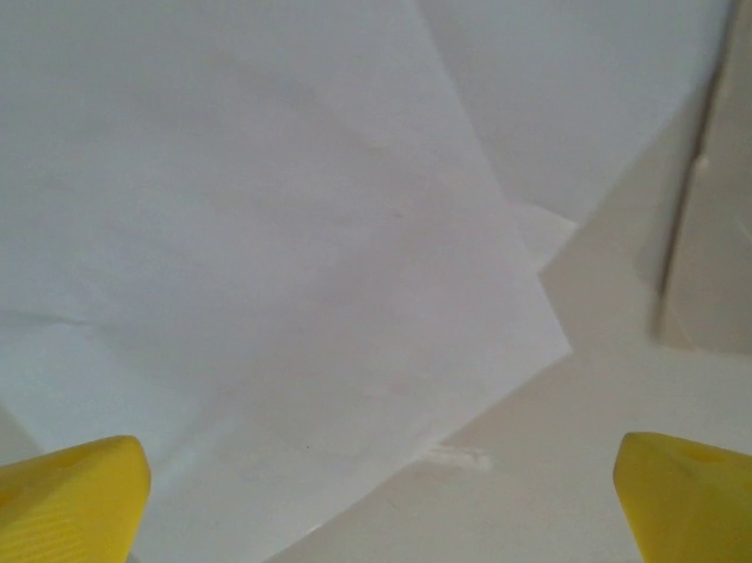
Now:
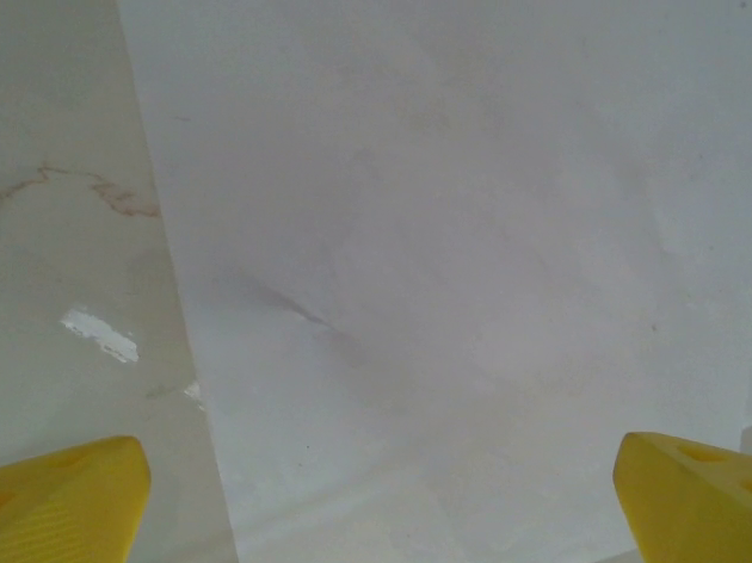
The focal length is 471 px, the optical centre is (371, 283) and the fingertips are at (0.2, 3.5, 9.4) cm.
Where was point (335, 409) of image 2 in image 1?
[133, 388]
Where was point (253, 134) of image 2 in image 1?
out of view
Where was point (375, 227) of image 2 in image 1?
[92, 232]
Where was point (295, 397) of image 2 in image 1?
[93, 390]
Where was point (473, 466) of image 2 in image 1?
[287, 392]
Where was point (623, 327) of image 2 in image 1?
[368, 226]
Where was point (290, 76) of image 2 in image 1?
out of view
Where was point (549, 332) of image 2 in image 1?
[299, 256]
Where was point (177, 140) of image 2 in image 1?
out of view
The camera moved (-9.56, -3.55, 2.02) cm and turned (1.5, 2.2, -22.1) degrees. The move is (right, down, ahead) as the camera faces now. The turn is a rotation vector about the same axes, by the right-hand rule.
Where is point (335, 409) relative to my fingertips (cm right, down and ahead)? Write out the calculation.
In image 1: (133, 388)
Lens distortion: small
Corrected for the turn = (133, 388) rotated by (-1.5, -2.2, 22.1) degrees = (84, 300)
Disparity in x = 84 - 335 = -251 px
Pixels from centre = 84 - 371 = -287 px
Depth = (focal length * move right - pixels from centre * move ahead) / disparity = (471 * (-9.56) - (-287) * 2.02) / (-251) = (-4502.76 - (-579.74)) / (-251) = -3923.02 / (-251) = 15.6 cm
Right of the camera = (x - centre x) * depth / focal length = (335 - 371) * 15.6 / 471 = -1.2 cm
Down from the camera = (y - centre y) * depth / focal length = (409 - 283) * 15.6 / 471 = 4.2 cm
Offset = (right, down, depth) - fingertips = (-1.2, 4.2, 15.6) - (0.2, 3.5, 9.4) = (-1.4, 0.7, 6.2) cm
Is that point where the fingertips would close? no
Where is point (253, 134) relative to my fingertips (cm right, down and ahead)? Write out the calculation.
In image 1: out of view, so can't triangulate
Depth: about 13.3 cm
Right of the camera = (x - centre x) * depth / focal length = (253 - 371) * 13.3 / 471 = -3.3 cm
Down from the camera = (y - centre y) * depth / focal length = (134 - 283) * 13.3 / 471 = -4.2 cm
Offset = (right, down, depth) - fingertips = (-3.3, -4.2, 13.3) - (0.2, 3.5, 9.4) = (-3.5, -7.7, 3.9) cm
Is that point where the fingertips would close? no
